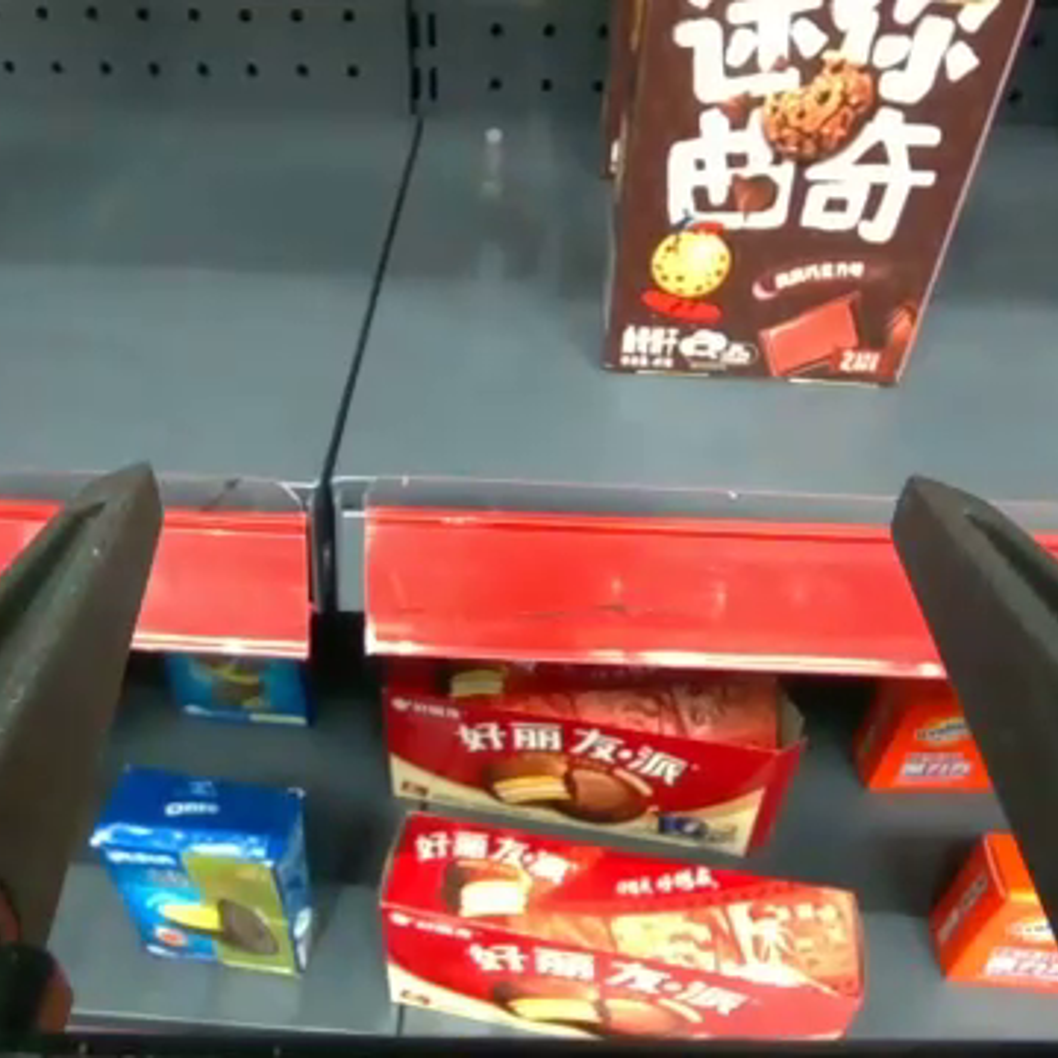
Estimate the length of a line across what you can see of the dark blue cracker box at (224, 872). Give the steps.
Actual size ~ 11.2 cm
Edges: (101, 854), (308, 885)
Size in the image = sqrt((308 - 101)**2 + (885 - 854)**2) = 209 px
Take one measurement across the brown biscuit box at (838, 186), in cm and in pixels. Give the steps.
Actual size ~ 9.2 cm
Edges: (620, 176), (963, 193)
Size in the image = sqrt((963 - 620)**2 + (193 - 176)**2) = 343 px
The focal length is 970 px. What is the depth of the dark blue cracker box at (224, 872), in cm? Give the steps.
Distance from the camera = focal length * actual size / size in the image = 970 * 11.2 / 209 = 52.0 cm
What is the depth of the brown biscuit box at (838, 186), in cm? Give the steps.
Distance from the camera = focal length * actual size / size in the image = 970 * 9.2 / 343 = 26.0 cm
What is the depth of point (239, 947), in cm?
56.7
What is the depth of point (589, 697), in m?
0.590
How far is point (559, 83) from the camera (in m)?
0.482
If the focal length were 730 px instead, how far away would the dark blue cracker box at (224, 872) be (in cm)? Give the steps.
Distance from the camera = focal length * actual size / size in the image = 730 * 11.2 / 209 = 39.1 cm
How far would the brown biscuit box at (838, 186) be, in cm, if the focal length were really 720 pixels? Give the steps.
Distance from the camera = focal length * actual size / size in the image = 720 * 9.2 / 343 = 19.3 cm
